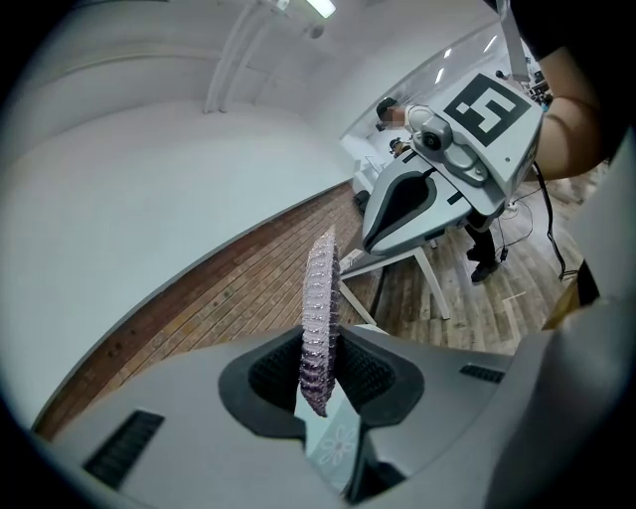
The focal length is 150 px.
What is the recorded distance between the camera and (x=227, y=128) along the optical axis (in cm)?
103.6

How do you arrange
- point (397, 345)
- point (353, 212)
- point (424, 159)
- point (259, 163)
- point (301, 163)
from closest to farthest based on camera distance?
point (397, 345)
point (424, 159)
point (259, 163)
point (301, 163)
point (353, 212)

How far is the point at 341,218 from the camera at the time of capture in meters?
1.871

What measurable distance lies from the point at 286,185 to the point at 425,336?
66.91 inches

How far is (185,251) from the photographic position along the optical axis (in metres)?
0.599

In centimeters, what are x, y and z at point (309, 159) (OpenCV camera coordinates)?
(-10.6, -115.2, 168.1)

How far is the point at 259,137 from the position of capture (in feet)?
4.162

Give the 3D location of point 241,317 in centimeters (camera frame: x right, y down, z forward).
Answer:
(-44.1, 37.6, 78.1)

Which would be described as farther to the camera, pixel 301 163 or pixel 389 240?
pixel 301 163

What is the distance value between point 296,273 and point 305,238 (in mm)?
367

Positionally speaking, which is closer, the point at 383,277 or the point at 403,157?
the point at 403,157

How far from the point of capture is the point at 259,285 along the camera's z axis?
0.924m

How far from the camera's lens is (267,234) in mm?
1110

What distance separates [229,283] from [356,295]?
1.155 meters

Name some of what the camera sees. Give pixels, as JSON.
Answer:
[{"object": "scrubber", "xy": [319, 297]}]

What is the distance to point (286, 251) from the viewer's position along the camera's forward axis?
116.5 cm

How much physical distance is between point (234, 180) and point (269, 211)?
342 millimetres

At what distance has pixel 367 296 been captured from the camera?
158.4cm
